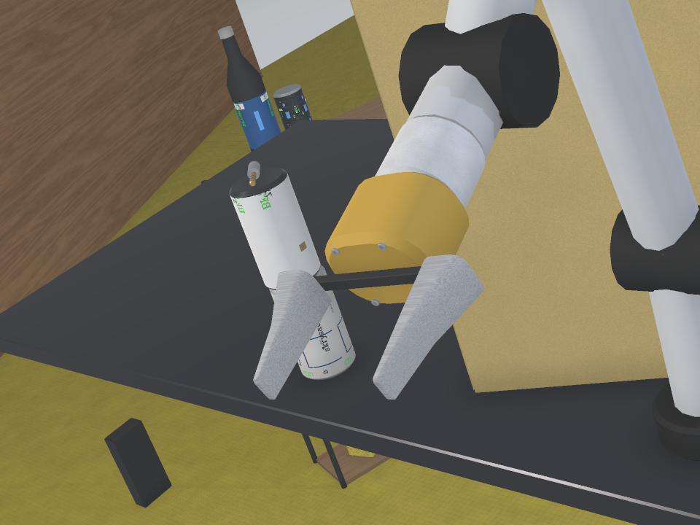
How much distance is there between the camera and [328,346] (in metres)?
1.25

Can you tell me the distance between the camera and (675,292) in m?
0.89

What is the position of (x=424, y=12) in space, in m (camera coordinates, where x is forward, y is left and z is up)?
(0.960, -0.064, 0.216)

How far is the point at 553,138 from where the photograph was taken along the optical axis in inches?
38.62

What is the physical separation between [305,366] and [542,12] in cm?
51.4

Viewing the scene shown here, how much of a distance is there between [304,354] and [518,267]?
1.003ft

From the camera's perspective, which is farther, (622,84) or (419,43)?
(622,84)

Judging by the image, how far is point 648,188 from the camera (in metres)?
0.84

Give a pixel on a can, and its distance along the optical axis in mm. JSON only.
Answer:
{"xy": [274, 225], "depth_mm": 1180}

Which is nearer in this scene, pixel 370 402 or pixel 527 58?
pixel 527 58

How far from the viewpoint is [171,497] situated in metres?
2.84

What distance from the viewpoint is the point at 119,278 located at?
1750mm

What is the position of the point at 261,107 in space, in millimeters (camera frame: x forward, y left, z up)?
(2371, 189, 330)

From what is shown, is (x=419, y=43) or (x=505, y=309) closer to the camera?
(x=419, y=43)

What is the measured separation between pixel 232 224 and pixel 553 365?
82.0 centimetres

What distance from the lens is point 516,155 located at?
1000 millimetres

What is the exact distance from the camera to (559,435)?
104.0cm

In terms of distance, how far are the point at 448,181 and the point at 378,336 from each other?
688 millimetres
